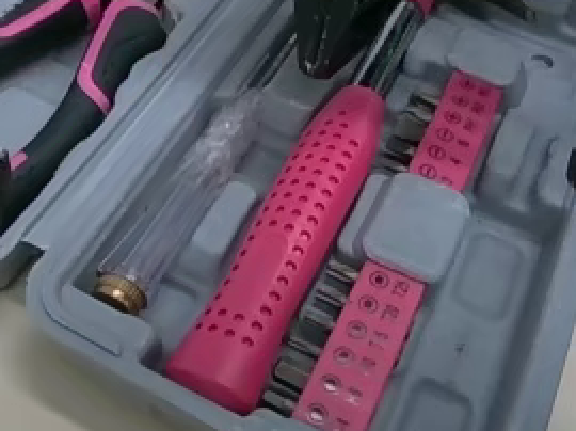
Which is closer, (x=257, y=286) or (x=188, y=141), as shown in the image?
(x=257, y=286)

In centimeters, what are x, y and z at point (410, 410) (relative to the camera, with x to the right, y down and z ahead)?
(2.8, 4.5, 20.4)

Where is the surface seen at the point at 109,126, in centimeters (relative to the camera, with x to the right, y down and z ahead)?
(-5.1, -2.5, 23.4)

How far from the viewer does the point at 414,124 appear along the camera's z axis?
0.250 m

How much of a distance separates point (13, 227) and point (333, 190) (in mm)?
83

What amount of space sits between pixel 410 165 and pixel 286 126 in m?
0.037

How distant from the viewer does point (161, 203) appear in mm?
225

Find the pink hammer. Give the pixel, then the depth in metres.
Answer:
(295, 235), 0.215 metres

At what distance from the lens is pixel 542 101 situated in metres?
0.264

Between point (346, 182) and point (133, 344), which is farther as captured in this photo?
point (346, 182)

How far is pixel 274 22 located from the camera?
0.266 m

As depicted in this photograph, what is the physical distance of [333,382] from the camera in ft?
0.650

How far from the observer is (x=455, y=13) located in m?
0.283

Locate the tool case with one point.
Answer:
[564, 146]

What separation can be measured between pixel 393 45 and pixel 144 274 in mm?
108

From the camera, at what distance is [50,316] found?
196mm

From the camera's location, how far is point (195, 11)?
26.6 cm

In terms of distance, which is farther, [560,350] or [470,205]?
[470,205]
